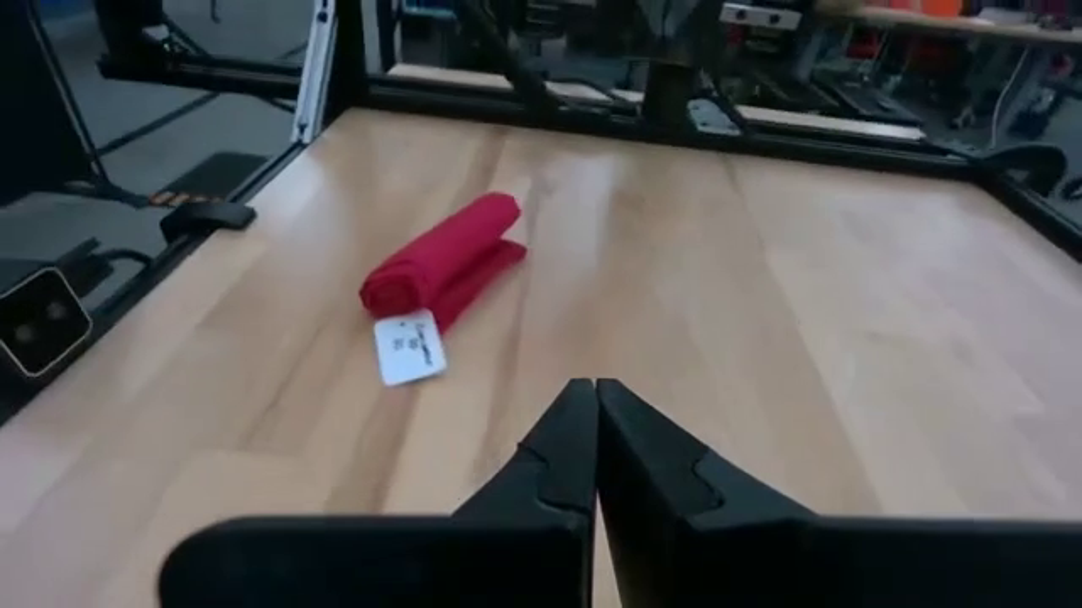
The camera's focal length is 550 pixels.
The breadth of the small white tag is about 3.4 cm.
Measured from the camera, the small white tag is 30.1 cm away.
